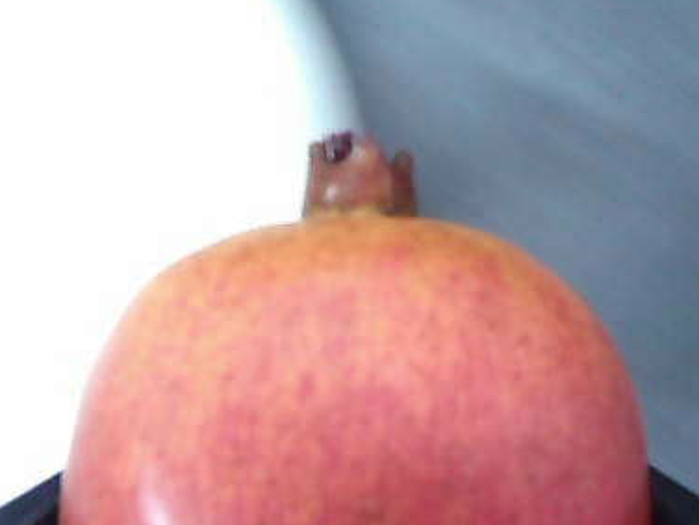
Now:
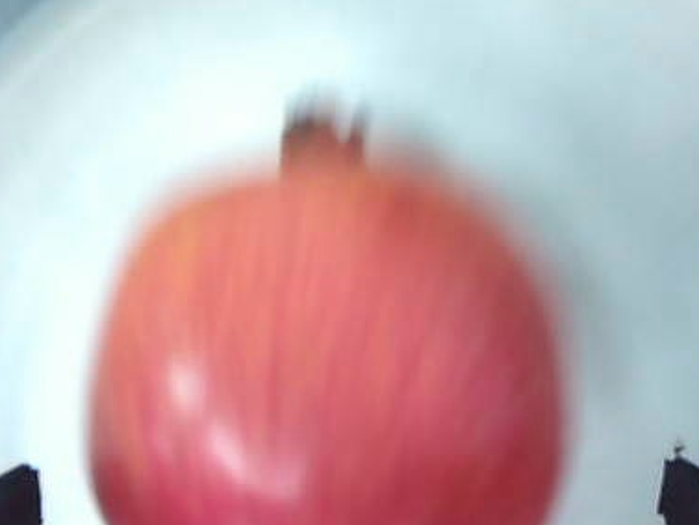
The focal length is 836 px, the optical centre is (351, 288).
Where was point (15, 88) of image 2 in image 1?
out of view
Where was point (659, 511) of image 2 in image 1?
on the gripper
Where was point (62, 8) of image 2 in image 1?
out of view
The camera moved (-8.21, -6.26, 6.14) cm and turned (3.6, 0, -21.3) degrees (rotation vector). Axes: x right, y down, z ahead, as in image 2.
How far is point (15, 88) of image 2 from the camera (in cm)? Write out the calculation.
Same point in image 1: out of view, so can't triangulate
Depth ~ 19.9 cm
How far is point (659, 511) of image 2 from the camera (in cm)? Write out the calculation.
Same point in image 1: it moves with the camera, so can't triangulate
Depth ~ 11.4 cm
